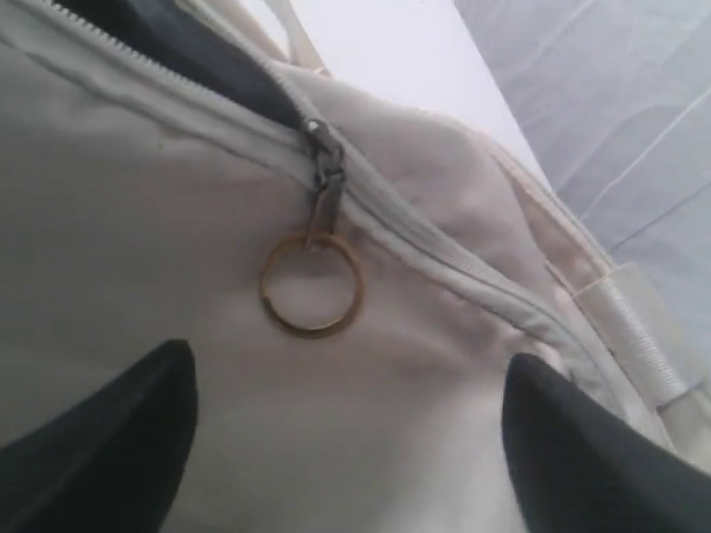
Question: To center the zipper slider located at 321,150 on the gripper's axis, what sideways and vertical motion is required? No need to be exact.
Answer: 0.01m left and 0.05m up.

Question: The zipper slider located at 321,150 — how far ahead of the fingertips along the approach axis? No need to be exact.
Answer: 0.04m.

